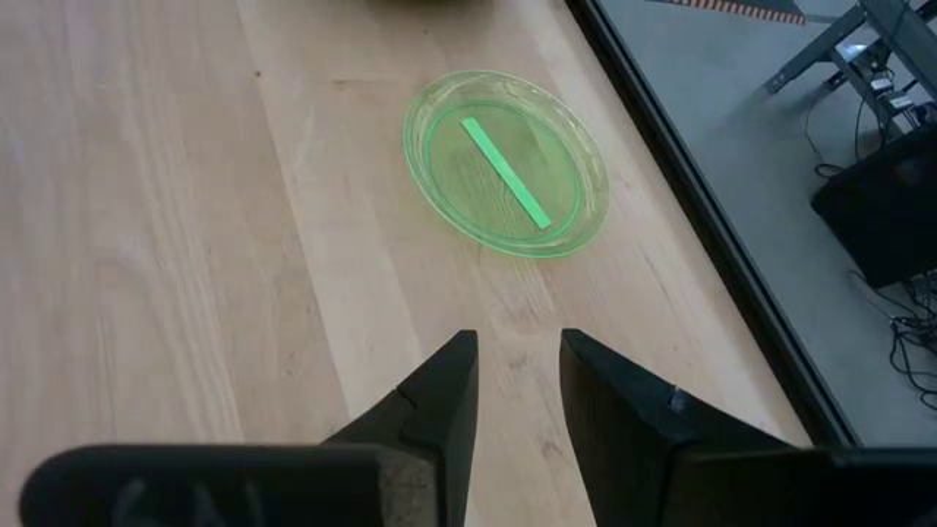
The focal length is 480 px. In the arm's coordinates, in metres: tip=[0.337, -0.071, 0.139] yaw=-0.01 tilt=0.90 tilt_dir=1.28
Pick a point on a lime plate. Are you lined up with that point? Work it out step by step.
Lime plate: at (476, 183)
Spot straight below the gripper: (392, 439)
Offset right in the image: about 0.044 m
Offset up in the image: about 0.168 m
Image right, in the arm's axes = (cos(yaw), sin(yaw)) = (cos(-0.01), sin(-0.01)) = (1.000, -0.010)
Image up, in the arm's axes = (-sin(yaw), cos(yaw)) = (0.010, 1.000)
Move = offset right * image right + offset up * image up = 0.044 * (1.000, -0.010) + 0.168 * (0.010, 1.000) = (0.046, 0.168) m
Target = tip + move = (0.337, -0.071) + (0.046, 0.168) = (0.383, 0.097) m
Distance to move = sqrt(0.046^2 + 0.168^2) = 0.174 m
Lined up (within 0.02 m)? 0.174 >= 0.02, so no
